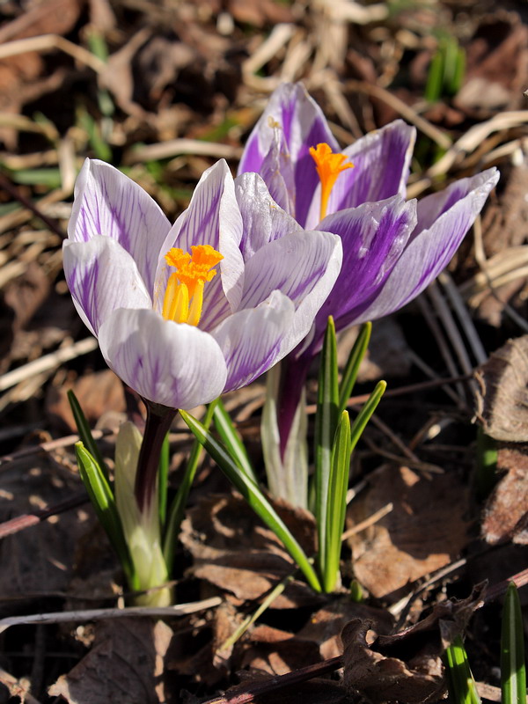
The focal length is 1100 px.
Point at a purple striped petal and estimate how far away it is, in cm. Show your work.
Location: (212, 231)
Edges: (207, 328), (214, 165)
Size in pixels = √((214 − 207)² + (328 − 165)²) = 163 px
True size ≈ 3.8 cm
Distance from the camera = focal length × true size ÷ size in pixels = 1100 × 3.8 ÷ 163 = 25.6 cm
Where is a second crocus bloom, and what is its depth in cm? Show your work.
Location: (363, 231)
Edges: (303, 502), (366, 136)
Size in pixels = √((366 − 303)² + (502 − 136)²) = 371 px
True size ≈ 9.2 cm
Distance from the camera = focal length × true size ÷ size in pixels = 1100 × 9.2 ÷ 371 = 27.3 cm
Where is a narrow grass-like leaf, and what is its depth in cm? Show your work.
Location: (325, 434)
Edges: (319, 573), (330, 316)
Size in pixels = √((330 − 319)² + (573 − 316)²) = 257 px
True size ≈ 6.4 cm
Distance from the camera = focal length × true size ÷ size in pixels = 1100 × 6.4 ÷ 257 = 27.4 cm
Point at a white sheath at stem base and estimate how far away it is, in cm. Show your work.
Location: (296, 446)
Edges: (275, 365), (292, 504)
Size in pixels = √((292 − 275)² + (504 − 365)²) = 140 px
True size ≈ 3.7 cm
Distance from the camera = focal length × true size ÷ size in pixels = 1100 × 3.7 ÷ 140 = 29.1 cm
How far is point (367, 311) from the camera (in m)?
0.27
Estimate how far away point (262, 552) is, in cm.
29.4
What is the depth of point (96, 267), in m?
0.23
